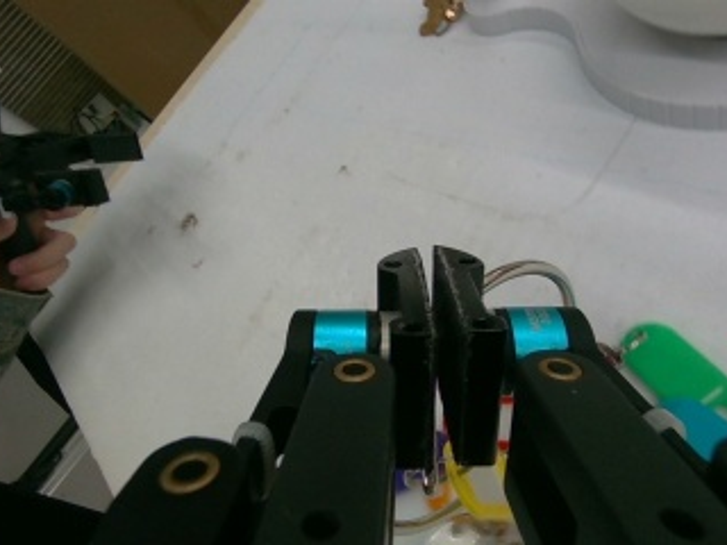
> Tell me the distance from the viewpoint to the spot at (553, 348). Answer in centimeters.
8.0 cm
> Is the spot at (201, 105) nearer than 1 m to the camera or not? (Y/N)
Y
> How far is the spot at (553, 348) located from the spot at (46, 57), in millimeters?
2497 mm
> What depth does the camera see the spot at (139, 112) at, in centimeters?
208.4 cm
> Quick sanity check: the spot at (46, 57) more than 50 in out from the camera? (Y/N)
Y
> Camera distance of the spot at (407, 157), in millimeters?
315 mm
